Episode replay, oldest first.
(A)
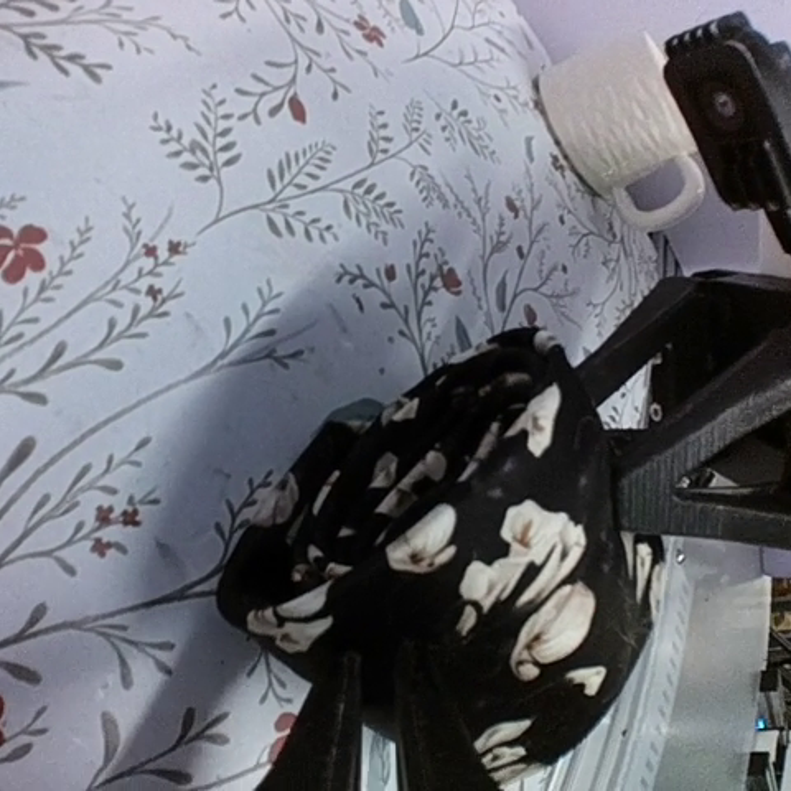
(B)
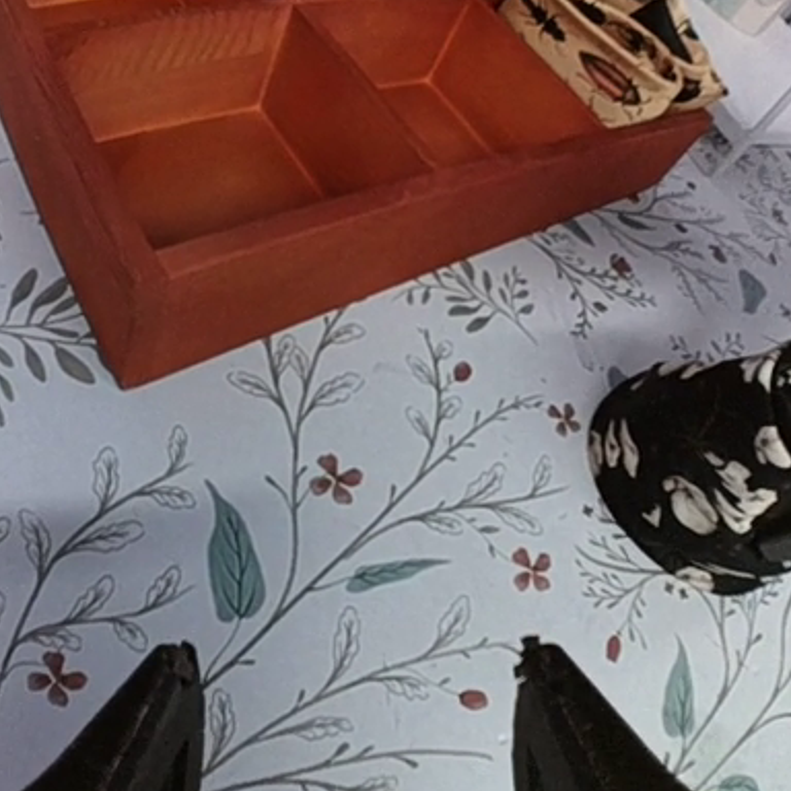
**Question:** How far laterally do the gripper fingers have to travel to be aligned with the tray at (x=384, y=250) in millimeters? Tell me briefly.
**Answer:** Looks like 7 millimeters right.

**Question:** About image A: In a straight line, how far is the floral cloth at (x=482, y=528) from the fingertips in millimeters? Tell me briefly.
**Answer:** 34 millimeters away.

